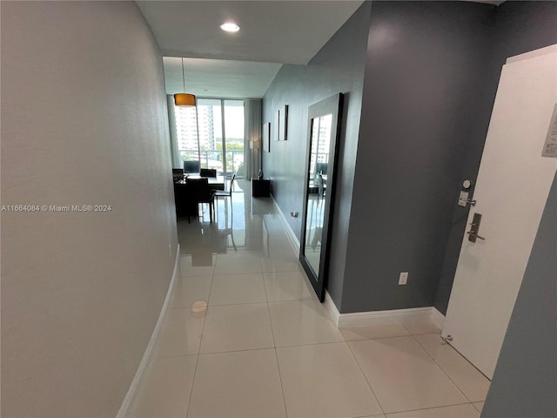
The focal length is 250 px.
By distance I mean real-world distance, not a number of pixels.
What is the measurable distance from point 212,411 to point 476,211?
217 centimetres

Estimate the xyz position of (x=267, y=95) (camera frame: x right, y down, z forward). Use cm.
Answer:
(-31, -320, 712)

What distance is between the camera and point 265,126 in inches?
296

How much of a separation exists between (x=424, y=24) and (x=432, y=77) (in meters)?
0.33

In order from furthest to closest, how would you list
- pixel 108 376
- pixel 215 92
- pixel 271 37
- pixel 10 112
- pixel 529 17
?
pixel 215 92 > pixel 271 37 > pixel 529 17 > pixel 108 376 > pixel 10 112

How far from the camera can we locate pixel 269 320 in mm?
2266

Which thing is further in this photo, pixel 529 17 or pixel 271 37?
pixel 271 37

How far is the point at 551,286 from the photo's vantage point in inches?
25.1

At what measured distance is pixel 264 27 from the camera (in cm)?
207

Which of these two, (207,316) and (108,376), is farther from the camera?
(207,316)

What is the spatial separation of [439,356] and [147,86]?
3.10m

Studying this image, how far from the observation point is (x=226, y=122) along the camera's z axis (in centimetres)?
895

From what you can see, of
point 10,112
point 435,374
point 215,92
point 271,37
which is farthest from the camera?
point 215,92

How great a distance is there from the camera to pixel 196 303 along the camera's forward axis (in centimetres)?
247

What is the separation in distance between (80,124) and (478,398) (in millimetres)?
2665

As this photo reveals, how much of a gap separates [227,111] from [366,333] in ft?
27.9

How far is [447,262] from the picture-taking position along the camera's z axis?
213cm

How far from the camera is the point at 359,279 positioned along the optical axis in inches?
82.3

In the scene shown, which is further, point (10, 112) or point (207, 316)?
point (207, 316)

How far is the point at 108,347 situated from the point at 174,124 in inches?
337

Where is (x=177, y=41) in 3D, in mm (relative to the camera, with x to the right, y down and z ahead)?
(-968, -1614, 2434)

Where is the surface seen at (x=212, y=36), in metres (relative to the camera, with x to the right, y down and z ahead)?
(-0.60, -1.57, 2.29)

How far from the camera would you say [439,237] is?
209cm
